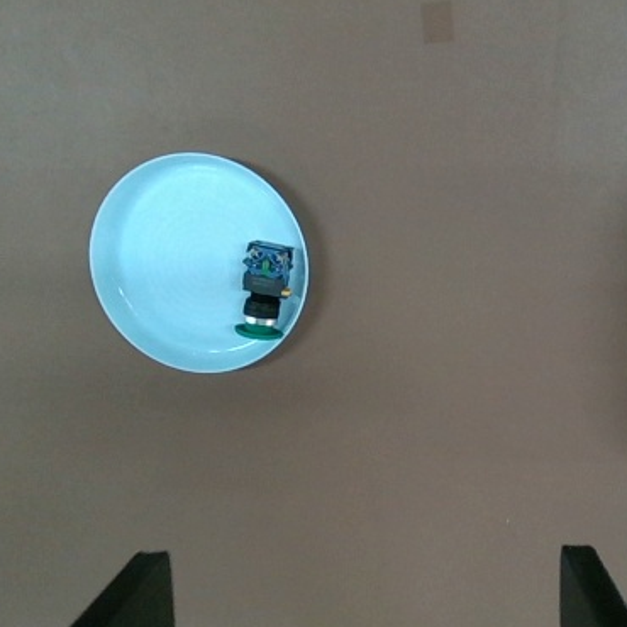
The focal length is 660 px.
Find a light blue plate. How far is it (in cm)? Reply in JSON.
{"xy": [178, 221], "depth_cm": 55.5}
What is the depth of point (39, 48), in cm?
53.0
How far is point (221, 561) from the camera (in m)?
0.628
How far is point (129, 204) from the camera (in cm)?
55.2
